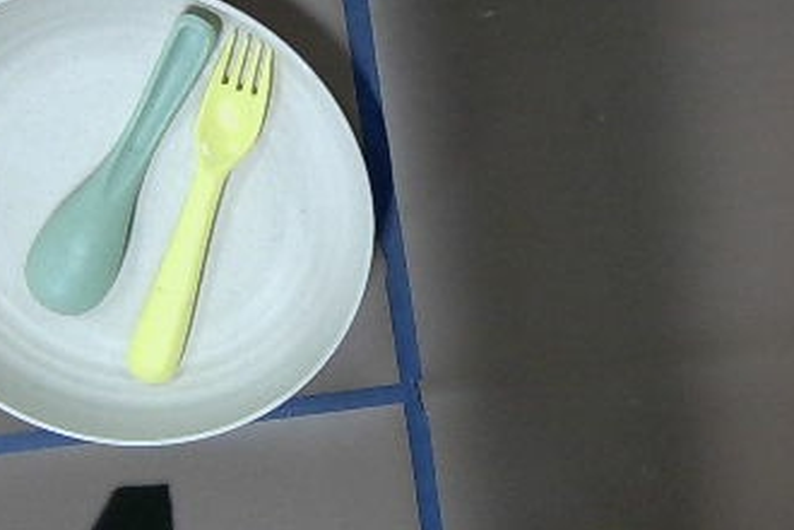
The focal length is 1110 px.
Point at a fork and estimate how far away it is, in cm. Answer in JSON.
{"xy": [234, 104], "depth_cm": 44.5}
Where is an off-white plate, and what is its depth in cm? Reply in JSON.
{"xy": [15, 102], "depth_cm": 45.2}
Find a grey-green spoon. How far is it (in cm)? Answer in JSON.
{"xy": [73, 261], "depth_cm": 46.4}
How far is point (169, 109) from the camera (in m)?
0.450
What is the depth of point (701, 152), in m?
0.462
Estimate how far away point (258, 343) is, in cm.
48.5
